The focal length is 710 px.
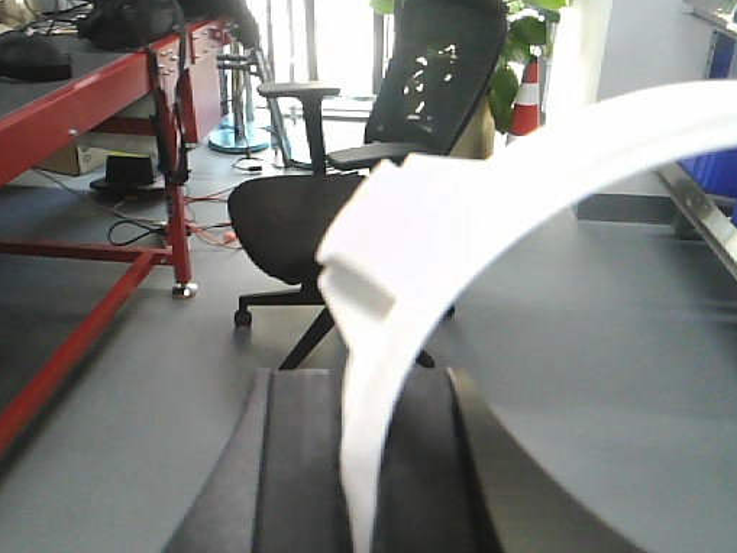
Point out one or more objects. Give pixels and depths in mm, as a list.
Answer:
- stepped collar (381, 245): 94 mm

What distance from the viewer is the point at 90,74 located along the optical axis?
61.89 inches

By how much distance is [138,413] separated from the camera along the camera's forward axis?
1.753 m

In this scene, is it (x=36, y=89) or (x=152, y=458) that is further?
(x=152, y=458)

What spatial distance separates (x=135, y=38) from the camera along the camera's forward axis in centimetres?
180.2

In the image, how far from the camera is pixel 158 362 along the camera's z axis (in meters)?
1.928

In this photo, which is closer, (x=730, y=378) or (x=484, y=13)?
(x=484, y=13)

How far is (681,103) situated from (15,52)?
1.723m

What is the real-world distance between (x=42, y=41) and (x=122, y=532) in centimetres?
107.4

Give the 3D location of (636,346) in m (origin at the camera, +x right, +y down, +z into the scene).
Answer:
(0.738, 0.192, 2.007)

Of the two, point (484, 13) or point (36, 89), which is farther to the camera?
point (484, 13)

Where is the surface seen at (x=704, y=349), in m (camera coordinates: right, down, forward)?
(0.917, 0.198, 1.996)

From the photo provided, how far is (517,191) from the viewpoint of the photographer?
0.088m

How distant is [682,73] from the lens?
237.9 cm

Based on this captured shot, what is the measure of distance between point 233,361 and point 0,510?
63.9cm

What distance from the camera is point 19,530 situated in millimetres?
1454

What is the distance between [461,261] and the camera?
0.286 ft

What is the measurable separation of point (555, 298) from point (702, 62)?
3.109 ft
